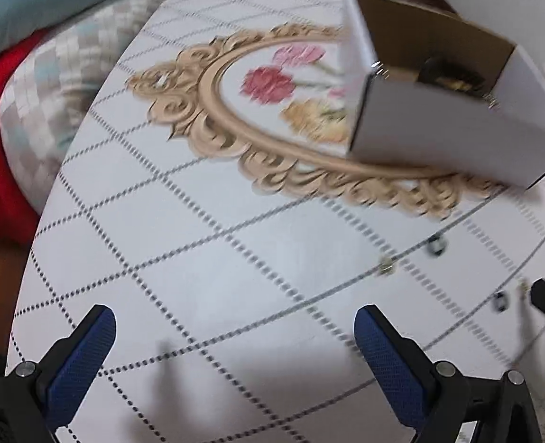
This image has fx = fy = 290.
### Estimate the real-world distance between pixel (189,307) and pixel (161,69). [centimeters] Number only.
21.6

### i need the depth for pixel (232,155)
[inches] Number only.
7.5

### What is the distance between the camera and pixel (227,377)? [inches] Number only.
5.4

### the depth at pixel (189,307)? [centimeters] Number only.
15.2

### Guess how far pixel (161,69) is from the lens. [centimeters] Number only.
23.2

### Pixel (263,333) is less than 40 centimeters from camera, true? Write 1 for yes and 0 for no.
1

